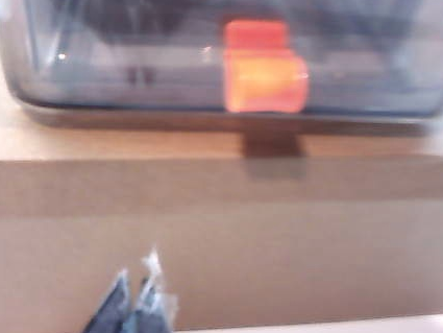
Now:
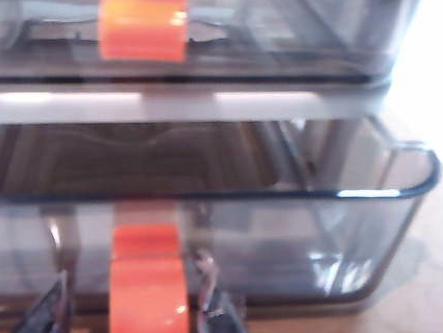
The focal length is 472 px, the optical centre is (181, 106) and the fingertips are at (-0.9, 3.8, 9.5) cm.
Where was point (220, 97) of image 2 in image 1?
out of view
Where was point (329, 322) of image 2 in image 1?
[399, 139]
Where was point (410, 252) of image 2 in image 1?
out of view
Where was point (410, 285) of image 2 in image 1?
out of view
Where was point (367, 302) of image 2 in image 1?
[431, 128]
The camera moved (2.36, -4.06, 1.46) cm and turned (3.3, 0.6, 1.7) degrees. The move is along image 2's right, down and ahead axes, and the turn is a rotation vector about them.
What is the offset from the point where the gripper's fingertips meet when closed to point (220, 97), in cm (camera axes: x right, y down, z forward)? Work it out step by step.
Match in image 1: out of view, so can't triangulate
Depth ≈ 10.3 cm
Right of the camera = (x - centre x) · depth / focal length = (220 - 181) · 10.3 / 472 = 0.9 cm
Down from the camera = (y - centre y) · depth / focal length = (97 - 106) · 10.3 / 472 = -0.2 cm
From the fingertips = (right, down, depth) - fingertips = (0.9, -0.2, 10.3) - (-0.9, 3.8, 9.5) = (1.8, -4.0, 0.8) cm
Is that point where the fingertips would close? no
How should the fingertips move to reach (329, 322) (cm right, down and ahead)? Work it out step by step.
Match in image 1: (399, 139)
Lens distortion: small
Without the rotation = (399, 139) rotated by (-3.3, -0.6, -1.7) degrees = (395, 160)
Parallax in y = 160 - 322 = -162 px
Pixels from centre = 160 - 106 = 54 px
Depth = (focal length · move down - pixels from centre · move ahead) / parallax = (472 · (-4.06) - 54 · 1.46) / (-162) = (-1916.32 - 78.84) / (-162) = -1995.16 / (-162) = 12.3 cm
Right of the camera = (x - centre x) · depth / focal length = (329 - 181) · 12.3 / 472 = 3.9 cm
Down from the camera = (y - centre y) · depth / focal length = (322 - 106) · 12.3 / 472 = 5.6 cm
From the fingertips = (right, down, depth) - fingertips = (3.9, 5.6, 12.3) - (-0.9, 3.8, 9.5) = (4.8, 1.8, 2.8) cm
Is that point where the fingertips would close? no
